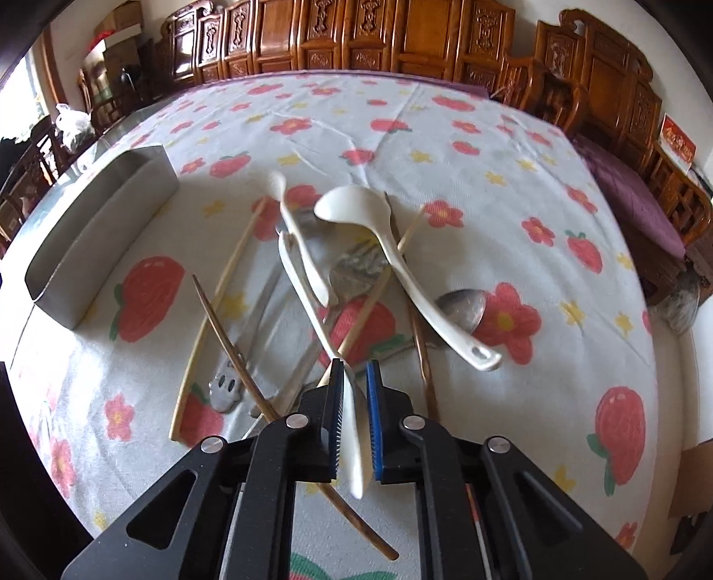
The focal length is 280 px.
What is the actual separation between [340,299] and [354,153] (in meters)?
0.18

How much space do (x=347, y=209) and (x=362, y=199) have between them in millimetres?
13

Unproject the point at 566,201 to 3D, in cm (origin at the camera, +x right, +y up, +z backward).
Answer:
(24.1, 11.3, -22.9)

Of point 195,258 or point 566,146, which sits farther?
point 566,146

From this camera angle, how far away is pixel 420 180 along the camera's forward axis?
0.23m

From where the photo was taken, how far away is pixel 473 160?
0.836ft

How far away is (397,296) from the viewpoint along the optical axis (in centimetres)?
16.7

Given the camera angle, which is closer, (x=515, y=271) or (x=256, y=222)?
(x=515, y=271)

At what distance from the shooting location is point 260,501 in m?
0.05

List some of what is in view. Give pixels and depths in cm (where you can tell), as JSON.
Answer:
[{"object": "metal tray", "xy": [102, 223]}, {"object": "white spoon", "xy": [312, 308], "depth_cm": 15.6}, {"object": "metal fork", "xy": [356, 268], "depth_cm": 16.0}, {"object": "white ladle", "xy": [356, 210], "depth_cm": 17.5}, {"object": "dark chopstick", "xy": [235, 358], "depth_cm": 14.5}, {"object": "metal spoon", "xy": [458, 306], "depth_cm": 14.7}]

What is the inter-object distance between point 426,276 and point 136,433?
0.714ft

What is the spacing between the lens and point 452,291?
155mm

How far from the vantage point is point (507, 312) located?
160 mm

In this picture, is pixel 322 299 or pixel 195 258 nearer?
pixel 322 299

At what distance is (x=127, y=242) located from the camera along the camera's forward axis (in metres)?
0.19

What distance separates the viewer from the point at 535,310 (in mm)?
161

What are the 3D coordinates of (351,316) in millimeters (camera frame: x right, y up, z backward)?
(-2, -9, -156)

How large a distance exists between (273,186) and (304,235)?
7.9 centimetres
